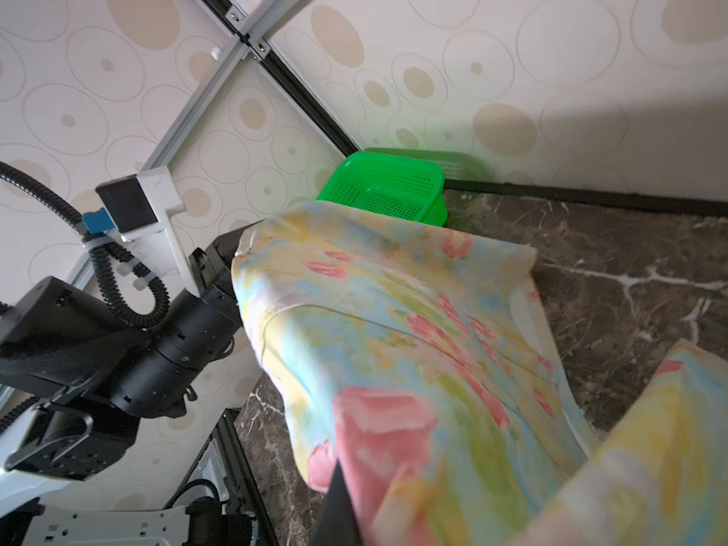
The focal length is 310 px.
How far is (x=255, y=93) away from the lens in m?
0.68

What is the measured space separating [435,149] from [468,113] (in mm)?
137

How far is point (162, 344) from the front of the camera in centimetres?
24.3

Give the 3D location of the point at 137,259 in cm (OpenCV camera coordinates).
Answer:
(-16.5, -0.9, 22.7)

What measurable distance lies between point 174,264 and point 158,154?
18.42 inches

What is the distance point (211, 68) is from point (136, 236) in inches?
22.01

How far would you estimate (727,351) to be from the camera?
297mm

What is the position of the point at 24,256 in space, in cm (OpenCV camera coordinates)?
(-58.6, -2.6, 53.9)

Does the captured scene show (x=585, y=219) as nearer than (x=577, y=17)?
No

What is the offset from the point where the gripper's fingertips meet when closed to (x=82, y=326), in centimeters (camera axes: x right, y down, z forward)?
(-18.8, -1.7, 11.2)

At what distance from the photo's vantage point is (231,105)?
0.66m

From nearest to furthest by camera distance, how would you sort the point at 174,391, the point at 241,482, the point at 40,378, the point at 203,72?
the point at 40,378 → the point at 174,391 → the point at 203,72 → the point at 241,482

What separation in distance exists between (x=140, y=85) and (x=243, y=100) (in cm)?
18.1

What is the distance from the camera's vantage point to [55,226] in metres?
0.55

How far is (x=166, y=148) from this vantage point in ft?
1.95

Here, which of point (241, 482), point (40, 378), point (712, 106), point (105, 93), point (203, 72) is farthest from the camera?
point (241, 482)

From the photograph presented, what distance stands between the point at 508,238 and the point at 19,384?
0.56 meters

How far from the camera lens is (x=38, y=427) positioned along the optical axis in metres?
0.23

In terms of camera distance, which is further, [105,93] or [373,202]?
[373,202]

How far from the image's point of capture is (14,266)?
535 mm

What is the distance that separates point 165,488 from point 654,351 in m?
1.04

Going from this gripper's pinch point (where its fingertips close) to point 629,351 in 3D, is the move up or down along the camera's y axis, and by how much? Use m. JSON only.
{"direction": "down", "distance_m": 0.035}

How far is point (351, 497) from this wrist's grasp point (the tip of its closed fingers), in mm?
28

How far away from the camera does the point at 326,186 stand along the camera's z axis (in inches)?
31.20

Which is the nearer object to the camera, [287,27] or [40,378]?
[40,378]

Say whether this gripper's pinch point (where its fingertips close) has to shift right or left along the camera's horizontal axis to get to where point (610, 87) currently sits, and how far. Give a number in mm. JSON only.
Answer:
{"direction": "right", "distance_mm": 280}

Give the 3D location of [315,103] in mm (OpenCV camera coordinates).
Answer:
(-115, -381, 732)
